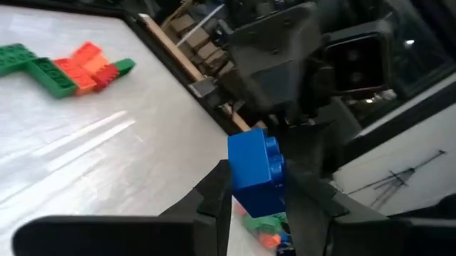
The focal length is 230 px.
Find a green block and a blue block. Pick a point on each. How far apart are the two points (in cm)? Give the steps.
Green block: at (43, 70), depth: about 35.3 cm
Blue block: at (255, 158), depth: about 10.6 cm
Difference in the image plane: about 31.8 cm
Depth difference = 35.3 - 10.6 = 24.7 cm
Distance = sqrt(difference in the image plane^2 + depth difference^2) = sqrt(31.8^2 + 24.7^2) = 40.3 cm
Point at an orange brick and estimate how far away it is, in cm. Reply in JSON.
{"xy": [76, 74], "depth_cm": 39.0}
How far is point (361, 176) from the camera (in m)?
3.259
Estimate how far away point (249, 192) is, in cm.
10.2
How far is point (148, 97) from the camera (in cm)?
53.4
